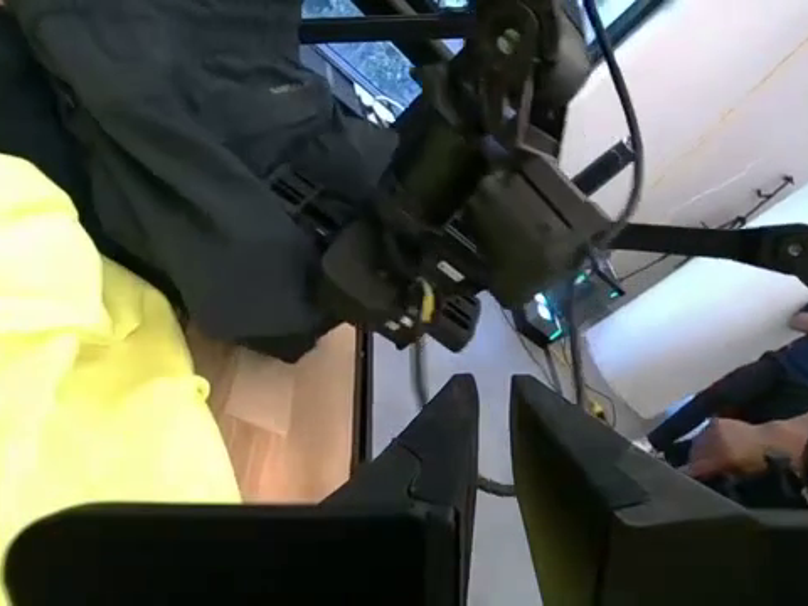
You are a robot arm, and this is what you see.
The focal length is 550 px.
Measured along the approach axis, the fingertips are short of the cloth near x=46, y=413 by 115 mm.
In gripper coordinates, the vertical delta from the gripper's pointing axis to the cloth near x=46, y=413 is 72 mm down.
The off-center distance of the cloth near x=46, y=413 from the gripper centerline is 182 mm to the left.
